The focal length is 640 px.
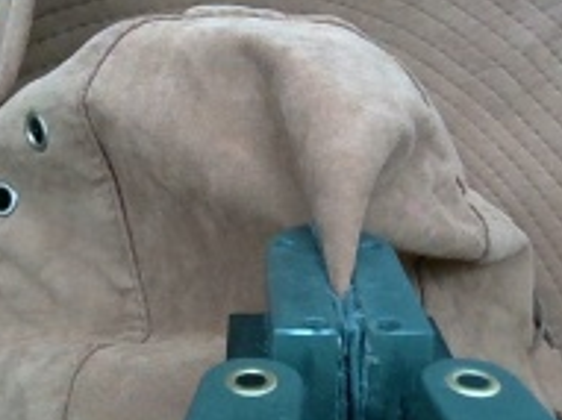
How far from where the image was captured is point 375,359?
0.079 metres

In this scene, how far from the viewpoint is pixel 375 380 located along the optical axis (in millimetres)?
80

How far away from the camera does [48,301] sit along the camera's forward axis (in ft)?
0.521

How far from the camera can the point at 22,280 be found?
0.159 m

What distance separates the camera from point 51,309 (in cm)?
15.9

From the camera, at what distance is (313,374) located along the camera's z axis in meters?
0.080
